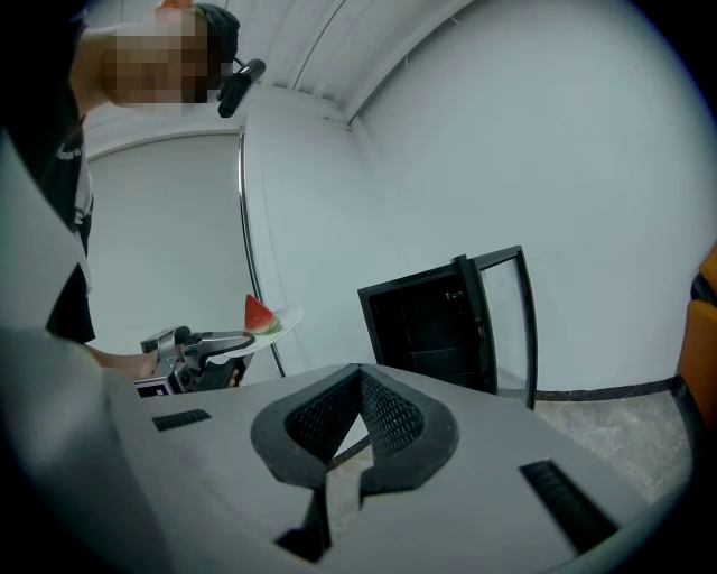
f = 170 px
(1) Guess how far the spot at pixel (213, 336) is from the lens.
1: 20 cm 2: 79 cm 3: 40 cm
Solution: 1: 20 cm
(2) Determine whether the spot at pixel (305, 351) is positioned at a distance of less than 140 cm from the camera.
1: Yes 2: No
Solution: 1: Yes
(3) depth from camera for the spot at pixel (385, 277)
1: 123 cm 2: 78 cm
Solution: 1: 123 cm
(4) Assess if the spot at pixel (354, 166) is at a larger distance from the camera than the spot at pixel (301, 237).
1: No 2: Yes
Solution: 2: Yes
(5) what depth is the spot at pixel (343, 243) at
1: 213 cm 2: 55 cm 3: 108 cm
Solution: 3: 108 cm
